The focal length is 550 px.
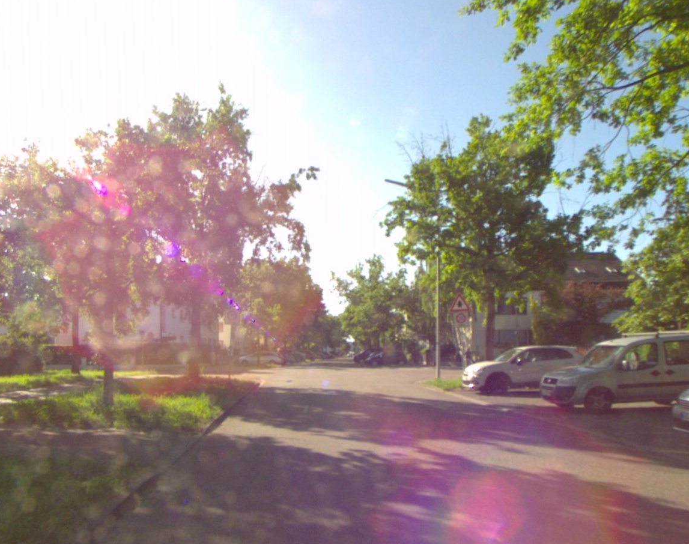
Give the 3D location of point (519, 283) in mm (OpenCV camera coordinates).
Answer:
(6150, 514, 20570)

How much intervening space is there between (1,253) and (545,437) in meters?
15.1

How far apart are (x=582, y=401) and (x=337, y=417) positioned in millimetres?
5588

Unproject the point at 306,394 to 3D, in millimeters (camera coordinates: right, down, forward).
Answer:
(-1466, 4405, 19189)

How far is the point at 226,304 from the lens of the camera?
75.5 feet

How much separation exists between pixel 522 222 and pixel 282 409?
10767mm

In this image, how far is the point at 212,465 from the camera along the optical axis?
24.7ft

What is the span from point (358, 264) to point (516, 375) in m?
41.2

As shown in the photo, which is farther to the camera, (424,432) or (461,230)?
(461,230)

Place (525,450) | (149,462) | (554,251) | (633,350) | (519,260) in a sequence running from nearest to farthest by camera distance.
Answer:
(149,462) < (525,450) < (633,350) < (554,251) < (519,260)

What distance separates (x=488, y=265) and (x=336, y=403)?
8.96 m

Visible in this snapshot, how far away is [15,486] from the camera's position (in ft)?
18.5

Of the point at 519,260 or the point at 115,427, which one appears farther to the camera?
the point at 519,260

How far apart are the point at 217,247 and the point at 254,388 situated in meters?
5.76

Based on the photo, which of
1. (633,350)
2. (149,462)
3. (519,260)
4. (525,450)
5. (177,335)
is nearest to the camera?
(149,462)

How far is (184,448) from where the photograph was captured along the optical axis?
871cm

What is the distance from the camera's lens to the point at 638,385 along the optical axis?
42.3 feet

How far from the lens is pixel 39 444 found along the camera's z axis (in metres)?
8.42

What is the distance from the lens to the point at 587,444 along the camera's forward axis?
9.74 m

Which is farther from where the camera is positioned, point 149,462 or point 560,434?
point 560,434

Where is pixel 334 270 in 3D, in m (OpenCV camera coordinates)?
(-1.40, 0.00, 59.37)

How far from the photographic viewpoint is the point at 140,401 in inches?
559

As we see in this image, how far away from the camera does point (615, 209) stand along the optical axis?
11.2 metres
